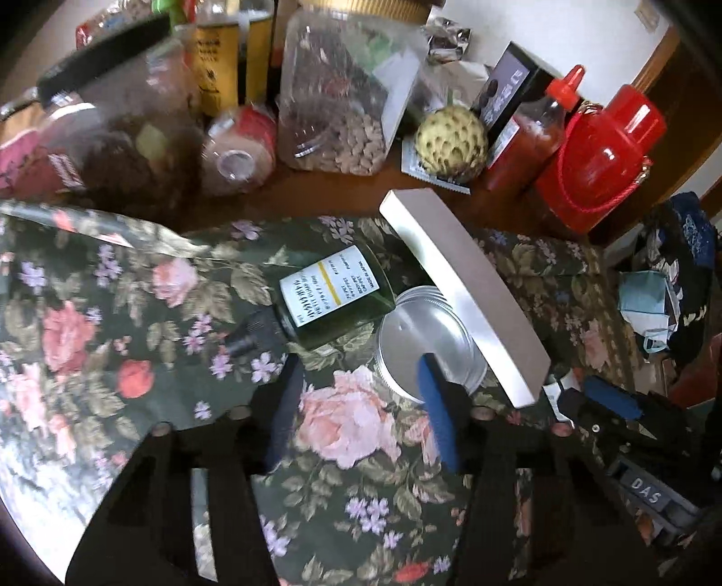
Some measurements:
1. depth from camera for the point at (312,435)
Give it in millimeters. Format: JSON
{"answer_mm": 130}
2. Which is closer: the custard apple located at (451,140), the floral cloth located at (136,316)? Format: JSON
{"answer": "floral cloth"}
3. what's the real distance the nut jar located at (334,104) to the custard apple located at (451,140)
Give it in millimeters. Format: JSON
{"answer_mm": 98}
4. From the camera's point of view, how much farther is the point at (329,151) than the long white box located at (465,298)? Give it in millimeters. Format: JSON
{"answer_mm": 49}
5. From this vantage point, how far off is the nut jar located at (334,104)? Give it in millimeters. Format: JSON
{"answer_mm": 167}
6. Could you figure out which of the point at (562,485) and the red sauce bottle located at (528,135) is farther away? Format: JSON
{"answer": "red sauce bottle located at (528,135)"}
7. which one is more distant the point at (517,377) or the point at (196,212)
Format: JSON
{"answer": "point at (196,212)"}
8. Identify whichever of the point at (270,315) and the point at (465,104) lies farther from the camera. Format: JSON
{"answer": "point at (465,104)"}
